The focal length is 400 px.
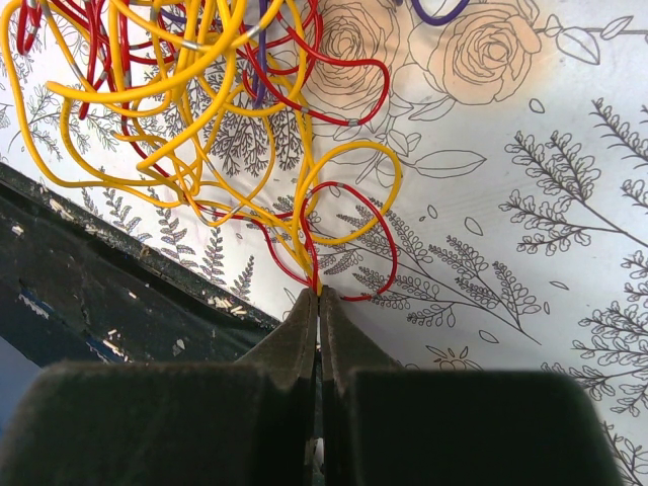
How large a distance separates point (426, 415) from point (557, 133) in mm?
101

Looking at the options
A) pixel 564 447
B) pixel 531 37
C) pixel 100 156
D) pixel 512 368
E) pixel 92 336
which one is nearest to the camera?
pixel 564 447

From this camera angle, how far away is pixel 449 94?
114 millimetres

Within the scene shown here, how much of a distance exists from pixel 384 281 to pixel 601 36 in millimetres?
90

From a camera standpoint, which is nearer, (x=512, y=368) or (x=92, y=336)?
(x=512, y=368)

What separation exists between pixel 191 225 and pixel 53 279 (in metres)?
0.141

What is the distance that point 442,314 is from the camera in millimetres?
134

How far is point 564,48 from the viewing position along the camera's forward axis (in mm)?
99

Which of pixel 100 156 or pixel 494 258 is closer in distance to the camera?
pixel 494 258

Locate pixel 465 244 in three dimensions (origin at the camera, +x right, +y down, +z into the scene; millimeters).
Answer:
(44, -1, 124)

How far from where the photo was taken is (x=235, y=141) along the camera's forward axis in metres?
0.154

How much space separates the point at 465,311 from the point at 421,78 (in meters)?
0.074

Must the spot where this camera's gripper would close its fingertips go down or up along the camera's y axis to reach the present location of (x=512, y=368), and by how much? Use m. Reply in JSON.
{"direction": "down", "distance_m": 0.020}

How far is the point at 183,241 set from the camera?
0.596ft

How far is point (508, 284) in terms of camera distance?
121mm

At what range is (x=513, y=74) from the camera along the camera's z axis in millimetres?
106

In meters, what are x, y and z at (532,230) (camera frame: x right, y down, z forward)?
(0.060, -0.005, 0.114)

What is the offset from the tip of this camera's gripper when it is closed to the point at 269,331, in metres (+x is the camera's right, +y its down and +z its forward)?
(-0.025, 0.021, 0.042)

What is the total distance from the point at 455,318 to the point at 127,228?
0.521 feet

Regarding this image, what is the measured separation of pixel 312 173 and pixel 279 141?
21 mm

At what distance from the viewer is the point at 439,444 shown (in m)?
0.030

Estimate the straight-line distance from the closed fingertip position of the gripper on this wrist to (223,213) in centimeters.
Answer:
5.5

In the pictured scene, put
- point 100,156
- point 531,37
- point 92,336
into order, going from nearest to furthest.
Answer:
point 531,37, point 100,156, point 92,336

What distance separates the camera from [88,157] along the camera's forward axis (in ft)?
0.647

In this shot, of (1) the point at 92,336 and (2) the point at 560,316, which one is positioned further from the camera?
(1) the point at 92,336

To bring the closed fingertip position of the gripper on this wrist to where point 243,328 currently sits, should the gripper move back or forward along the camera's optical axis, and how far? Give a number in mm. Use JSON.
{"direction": "forward", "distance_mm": 44}

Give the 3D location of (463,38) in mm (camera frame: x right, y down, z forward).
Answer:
(38, -58, 109)
